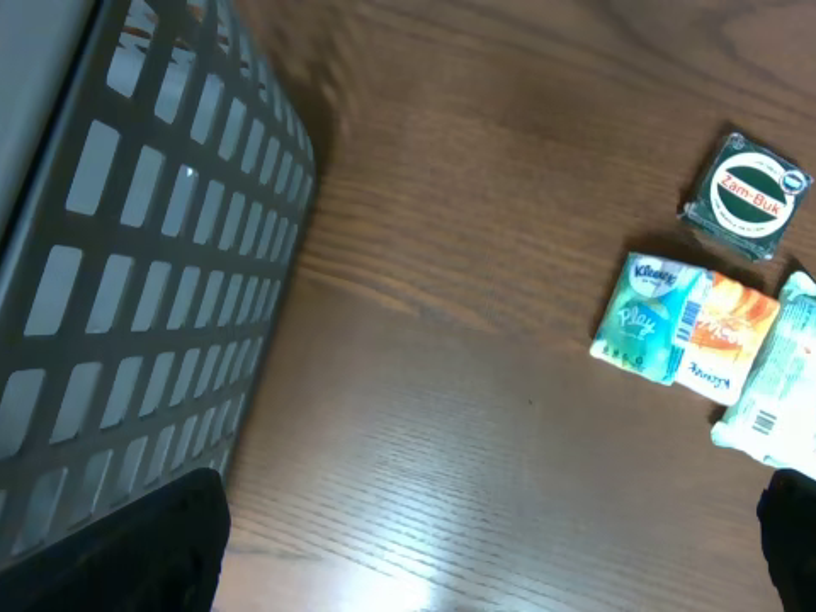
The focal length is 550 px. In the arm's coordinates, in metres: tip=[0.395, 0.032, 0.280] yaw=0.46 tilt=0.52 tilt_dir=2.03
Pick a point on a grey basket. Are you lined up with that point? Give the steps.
Grey basket: pixel (119, 226)
Spot straight below the gripper: (487, 383)
Offset right in the image: about -0.117 m
Offset up in the image: about 0.063 m
Image right, in the arm's axes = (cos(yaw), sin(yaw)) = (cos(0.46), sin(0.46)) = (0.896, 0.444)
Image up, in the arm's axes = (-sin(yaw), cos(yaw)) = (-0.444, 0.896)
Move = offset right * image right + offset up * image up = -0.117 * (0.896, 0.444) + 0.063 * (-0.444, 0.896) = (-0.133, 0.004) m
Target = tip + move = (0.395, 0.032) + (-0.133, 0.004) = (0.262, 0.036) m
Length of the move = sqrt((-0.133)^2 + 0.004^2) = 0.133 m
Lined up (within 0.02 m)? 0.133 >= 0.02, so no
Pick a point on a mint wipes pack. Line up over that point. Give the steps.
Mint wipes pack: pixel (660, 291)
Spot straight below the gripper: (487, 383)
Offset right in the image: about 0.107 m
Offset up in the image: about 0.060 m
Image right, in the arm's axes = (cos(yaw), sin(yaw)) = (cos(0.46), sin(0.46)) = (0.896, 0.444)
Image up, in the arm's axes = (-sin(yaw), cos(yaw)) = (-0.444, 0.896)
Move = offset right * image right + offset up * image up = 0.107 * (0.896, 0.444) + 0.060 * (-0.444, 0.896) = (0.069, 0.101) m
Target = tip + move = (0.395, 0.032) + (0.069, 0.101) = (0.464, 0.133) m
Length of the move = sqrt(0.069^2 + 0.101^2) = 0.122 m
Lined up before the move (within 0.02 m)? 0.122 >= 0.02, so no
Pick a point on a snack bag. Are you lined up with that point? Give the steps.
Snack bag: pixel (784, 424)
Spot straight below the gripper: (487, 383)
Offset right in the image: about 0.188 m
Offset up in the image: about -0.023 m
Image right, in the arm's axes = (cos(yaw), sin(yaw)) = (cos(0.46), sin(0.46)) = (0.896, 0.444)
Image up, in the arm's axes = (-sin(yaw), cos(yaw)) = (-0.444, 0.896)
Move = offset right * image right + offset up * image up = 0.188 * (0.896, 0.444) + (-0.023) * (-0.444, 0.896) = (0.179, 0.063) m
Target = tip + move = (0.395, 0.032) + (0.179, 0.063) = (0.574, 0.095) m
Length of the move = sqrt(0.179^2 + 0.063^2) = 0.190 m
Lined up (within 0.02 m)? 0.190 >= 0.02, so no
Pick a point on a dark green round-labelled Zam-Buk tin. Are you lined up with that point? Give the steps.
Dark green round-labelled Zam-Buk tin: pixel (753, 186)
Spot straight below the gripper: (487, 383)
Offset right in the image: about 0.173 m
Offset up in the image: about 0.131 m
Image right, in the arm's axes = (cos(yaw), sin(yaw)) = (cos(0.46), sin(0.46)) = (0.896, 0.444)
Image up, in the arm's axes = (-sin(yaw), cos(yaw)) = (-0.444, 0.896)
Move = offset right * image right + offset up * image up = 0.173 * (0.896, 0.444) + 0.131 * (-0.444, 0.896) = (0.097, 0.194) m
Target = tip + move = (0.395, 0.032) + (0.097, 0.194) = (0.492, 0.226) m
Length of the move = sqrt(0.097^2 + 0.194^2) = 0.217 m
Lined up (within 0.02 m)? 0.217 >= 0.02, so no
